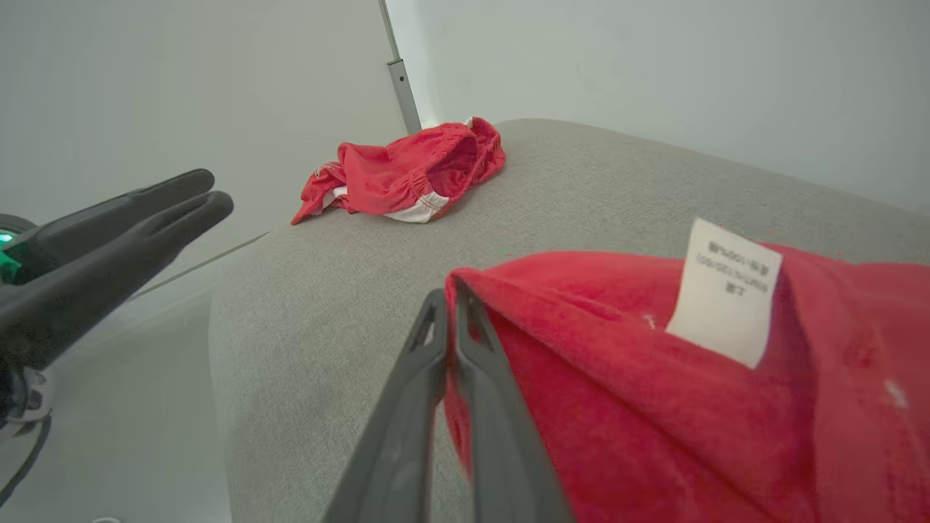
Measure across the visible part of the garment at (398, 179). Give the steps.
True size ≈ 23.9 cm
Opposite edges: (301, 199), (504, 159)
Size in the image = √((504 − 301)² + (199 − 159)²) = 207 px
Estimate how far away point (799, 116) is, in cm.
39.3
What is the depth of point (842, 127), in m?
0.366
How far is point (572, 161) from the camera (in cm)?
35.0
